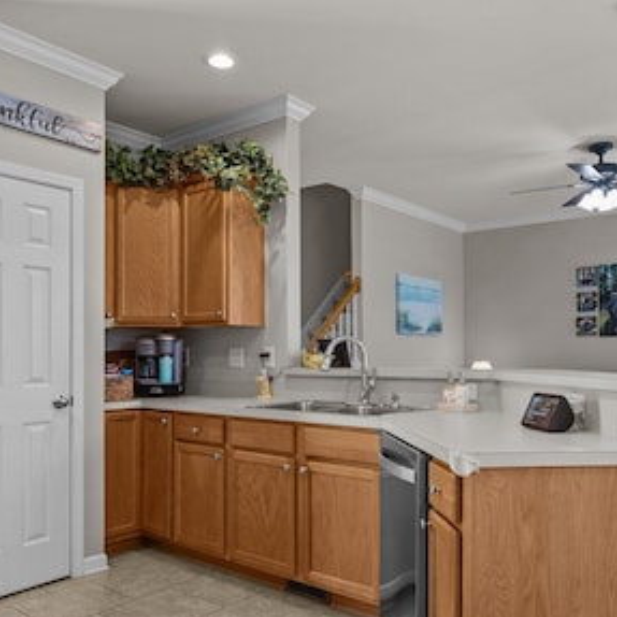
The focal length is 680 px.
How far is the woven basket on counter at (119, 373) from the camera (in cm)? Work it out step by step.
Edges: (119, 350), (118, 402)
Physical size ~ 30.8 cm
Size in pixels = sqrt((119 - 118)**2 + (402 - 350)**2) = 52 px
Distance = focal length * physical size / size in pixels = 680 * 30.8 / 52 = 402.8 cm
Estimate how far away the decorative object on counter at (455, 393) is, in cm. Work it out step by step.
Edges: (461, 369), (461, 411)
Physical size ~ 18.4 cm
Size in pixels = 411 - 369 = 42 px
Distance = focal length * physical size / size in pixels = 680 * 18.4 / 42 = 297.9 cm
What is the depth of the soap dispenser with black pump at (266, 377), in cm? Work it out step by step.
Edges: (264, 349), (264, 400)
Physical size ~ 30.1 cm
Size in pixels = 400 - 349 = 51 px
Distance = focal length * physical size / size in pixels = 680 * 30.1 / 51 = 401.3 cm
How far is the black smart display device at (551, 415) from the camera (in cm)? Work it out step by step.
Edges: (522, 412), (582, 412)
Physical size ~ 20.0 cm
Size in pixels = 582 - 522 = 60 px
Distance = focal length * physical size / size in pixels = 680 * 20.0 / 60 = 226.7 cm
